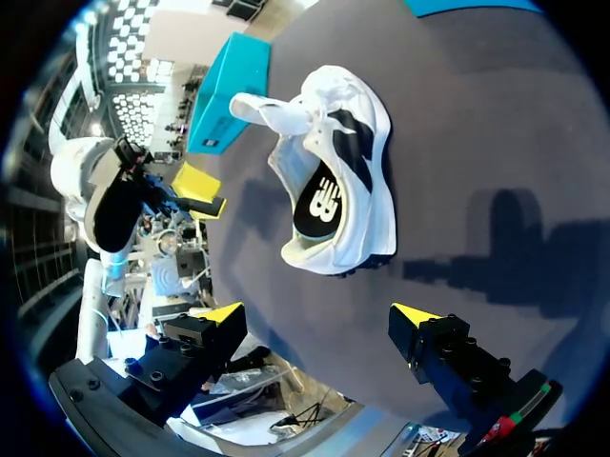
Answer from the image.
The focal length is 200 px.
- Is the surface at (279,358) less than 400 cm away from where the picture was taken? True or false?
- True.
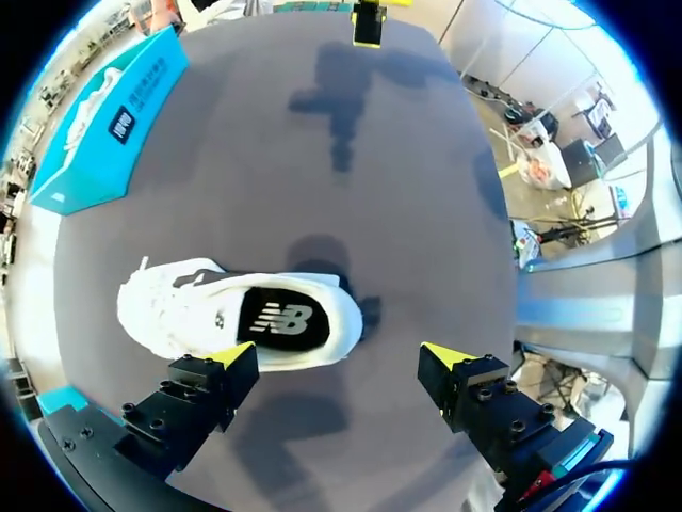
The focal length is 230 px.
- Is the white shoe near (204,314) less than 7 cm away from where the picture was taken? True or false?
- False.
